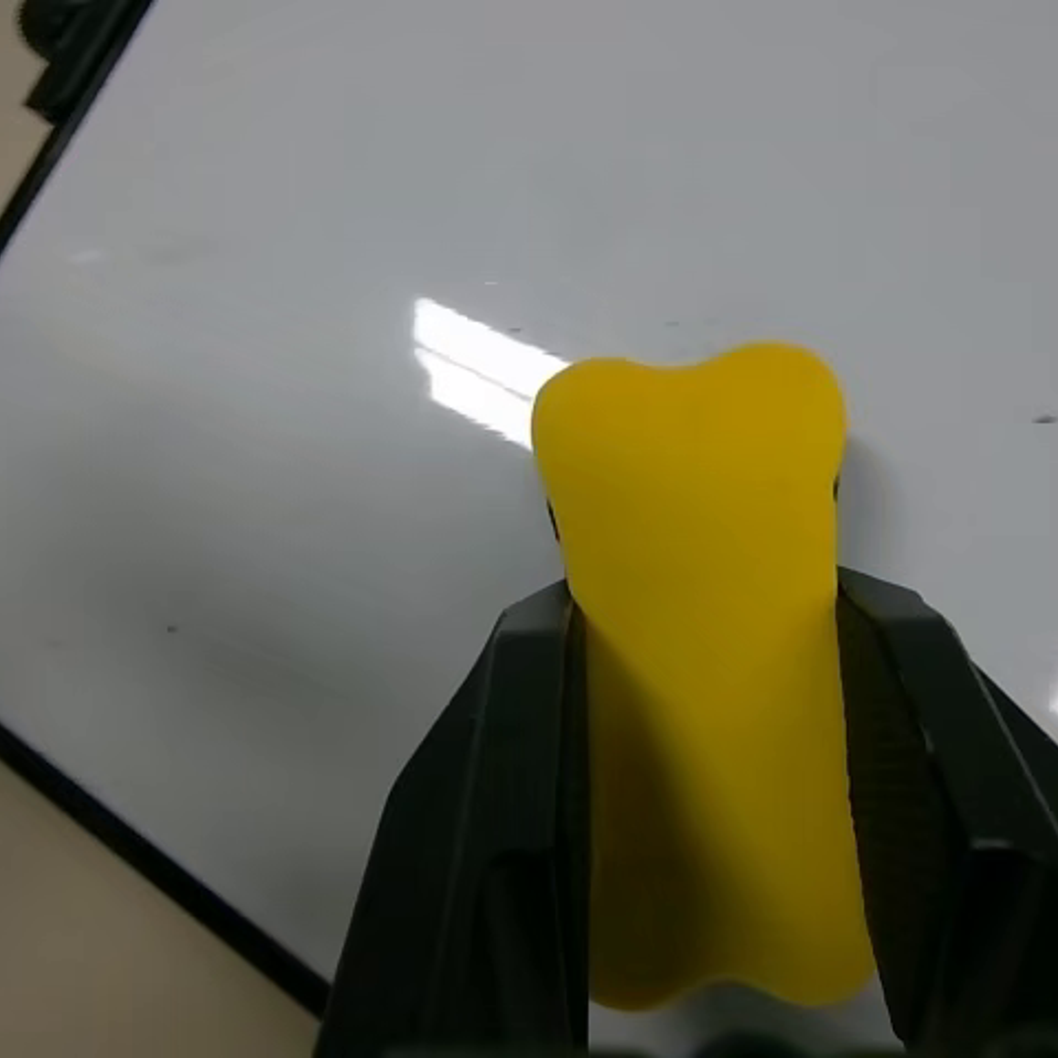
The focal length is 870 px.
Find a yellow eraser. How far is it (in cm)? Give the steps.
Location: (686, 474)
Edges: (686, 368), (718, 980)
Size in pixels = sqrt((718 - 686)^2 + (980 - 368)^2) = 613 px
Real size ≈ 6.3 cm
Distance = focal length * real size / size in pixels = 870 * 6.3 / 613 = 8.9 cm
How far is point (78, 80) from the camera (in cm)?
14.8
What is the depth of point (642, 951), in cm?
8.8
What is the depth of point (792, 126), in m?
0.122
